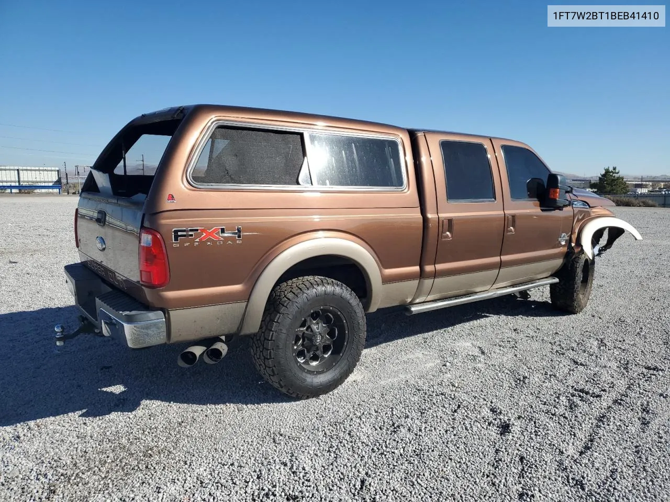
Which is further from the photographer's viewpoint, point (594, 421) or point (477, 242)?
point (477, 242)

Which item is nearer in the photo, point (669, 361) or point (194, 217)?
point (194, 217)

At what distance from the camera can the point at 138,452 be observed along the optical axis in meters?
2.62

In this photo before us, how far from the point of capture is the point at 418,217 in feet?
12.5

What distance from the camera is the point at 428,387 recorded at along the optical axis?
11.3ft

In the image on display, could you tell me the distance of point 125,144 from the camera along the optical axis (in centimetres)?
395

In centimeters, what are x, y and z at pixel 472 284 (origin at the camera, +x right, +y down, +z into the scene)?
(130, 31, 437)

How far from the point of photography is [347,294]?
3.35 meters

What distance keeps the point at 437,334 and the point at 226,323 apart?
7.92 feet

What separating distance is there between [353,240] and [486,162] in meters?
1.87

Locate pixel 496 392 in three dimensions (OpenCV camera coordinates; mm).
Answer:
(1173, 1032, 3363)

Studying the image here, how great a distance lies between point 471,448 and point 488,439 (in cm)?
16

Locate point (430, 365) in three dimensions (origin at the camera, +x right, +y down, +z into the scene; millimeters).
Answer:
(795, 957, 3873)

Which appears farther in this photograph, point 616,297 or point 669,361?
point 616,297

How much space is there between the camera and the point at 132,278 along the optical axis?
289cm

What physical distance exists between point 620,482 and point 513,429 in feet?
2.00

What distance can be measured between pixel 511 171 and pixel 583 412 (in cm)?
248

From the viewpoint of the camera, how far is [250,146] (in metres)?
3.11

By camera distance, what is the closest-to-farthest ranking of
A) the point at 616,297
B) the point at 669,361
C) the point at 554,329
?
the point at 669,361
the point at 554,329
the point at 616,297

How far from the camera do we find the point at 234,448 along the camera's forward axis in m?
2.66

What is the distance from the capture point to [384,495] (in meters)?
2.27

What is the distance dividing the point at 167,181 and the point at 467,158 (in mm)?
2776

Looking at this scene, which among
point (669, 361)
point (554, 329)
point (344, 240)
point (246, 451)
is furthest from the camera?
point (554, 329)
